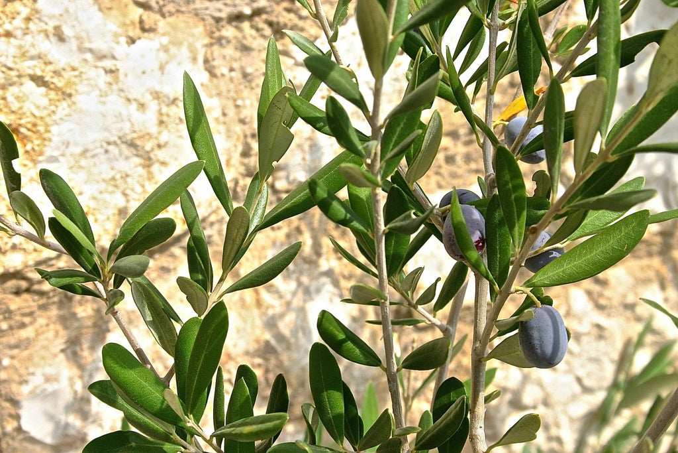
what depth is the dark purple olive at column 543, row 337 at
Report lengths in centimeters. 30.3
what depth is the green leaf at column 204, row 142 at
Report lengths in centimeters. 33.8
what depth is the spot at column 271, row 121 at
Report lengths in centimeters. 32.3
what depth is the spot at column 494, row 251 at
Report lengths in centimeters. 30.5
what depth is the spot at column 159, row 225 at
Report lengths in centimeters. 33.3
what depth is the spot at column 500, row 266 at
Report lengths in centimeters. 30.6
